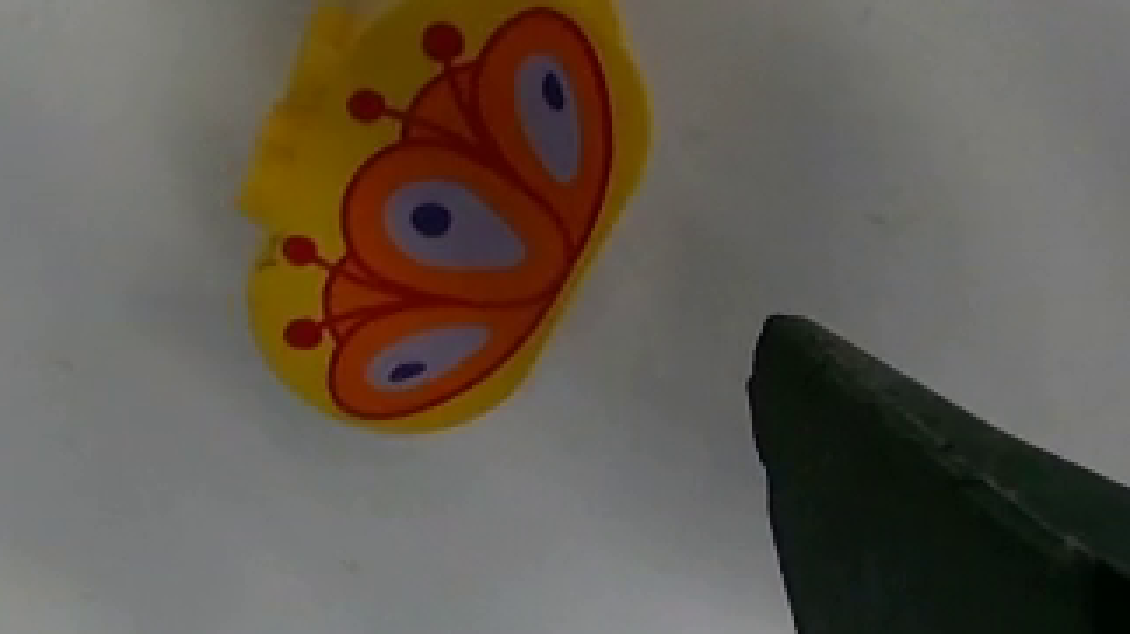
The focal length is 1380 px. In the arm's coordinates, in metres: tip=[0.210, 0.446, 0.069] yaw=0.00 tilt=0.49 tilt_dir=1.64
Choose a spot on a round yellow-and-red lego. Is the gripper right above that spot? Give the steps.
Round yellow-and-red lego: at (446, 187)
Going straight down, the gripper lands at: (367, 260)
Offset right in the picture ≈ 0.010 m
Offset up in the picture ≈ 0.010 m
Picture right, in the arm's axes = (cos(yaw), sin(yaw)) = (cos(0.00), sin(0.00)) = (1.000, 0.000)
Picture up, in the arm's axes = (-sin(yaw), cos(yaw)) = (0.000, 1.000)
Move = offset right * picture right + offset up * picture up = 0.010 * (1.000, 0.000) + 0.010 * (0.000, 1.000) = (0.010, 0.010) m
Target = tip + move = (0.210, 0.446) + (0.010, 0.010) = (0.220, 0.456) m
Length of the move = sqrt(0.010^2 + 0.010^2) = 0.014 m
Lined up (within 0.02 m)? 0.014 < 0.02, so yes
